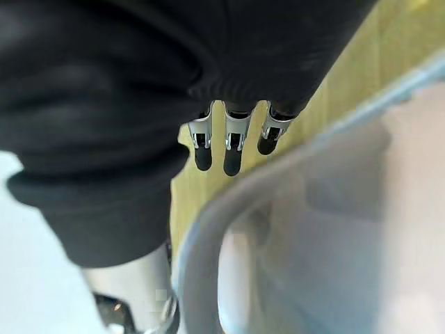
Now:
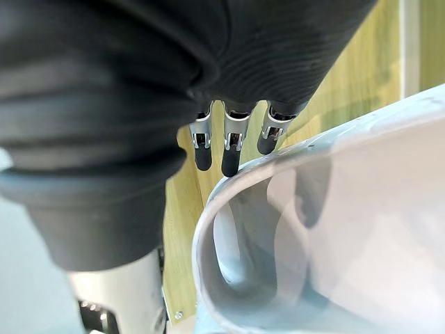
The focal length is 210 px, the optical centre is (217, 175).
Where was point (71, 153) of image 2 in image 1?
moved
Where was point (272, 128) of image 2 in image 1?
on the gripper
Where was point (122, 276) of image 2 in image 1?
on the gripper
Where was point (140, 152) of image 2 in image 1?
on the gripper
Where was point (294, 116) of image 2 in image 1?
on the gripper
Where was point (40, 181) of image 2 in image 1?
moved
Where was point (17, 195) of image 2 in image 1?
on the gripper
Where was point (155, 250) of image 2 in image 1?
on the gripper
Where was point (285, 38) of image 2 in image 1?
on the gripper
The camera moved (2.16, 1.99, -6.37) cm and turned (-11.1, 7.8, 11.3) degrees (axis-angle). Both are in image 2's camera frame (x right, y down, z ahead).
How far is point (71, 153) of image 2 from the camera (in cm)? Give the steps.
Match in image 1: it moved, so can't triangulate
Estimated depth ≈ 4.0 cm
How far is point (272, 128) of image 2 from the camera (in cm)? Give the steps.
Match in image 1: it moves with the camera, so can't triangulate
Estimated depth ≈ 12.5 cm
